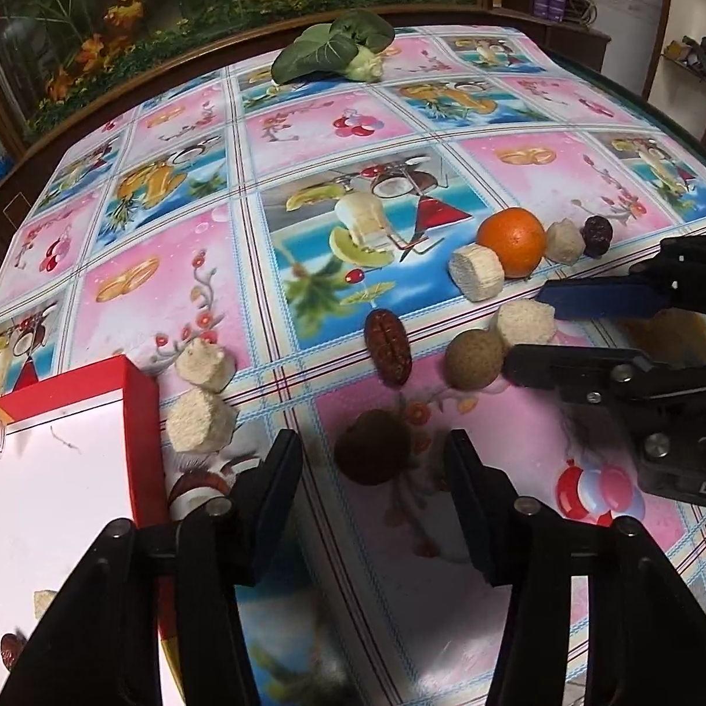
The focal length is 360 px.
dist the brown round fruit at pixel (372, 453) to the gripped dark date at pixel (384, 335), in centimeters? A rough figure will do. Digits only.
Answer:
4
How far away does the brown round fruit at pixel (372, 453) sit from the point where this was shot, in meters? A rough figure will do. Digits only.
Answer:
0.12
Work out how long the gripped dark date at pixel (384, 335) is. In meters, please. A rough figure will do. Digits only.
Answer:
0.03
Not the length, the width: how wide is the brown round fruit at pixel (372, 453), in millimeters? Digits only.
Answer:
29
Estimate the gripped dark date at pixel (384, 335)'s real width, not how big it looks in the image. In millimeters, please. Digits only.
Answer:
15
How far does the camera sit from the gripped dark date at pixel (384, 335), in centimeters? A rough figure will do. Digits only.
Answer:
13
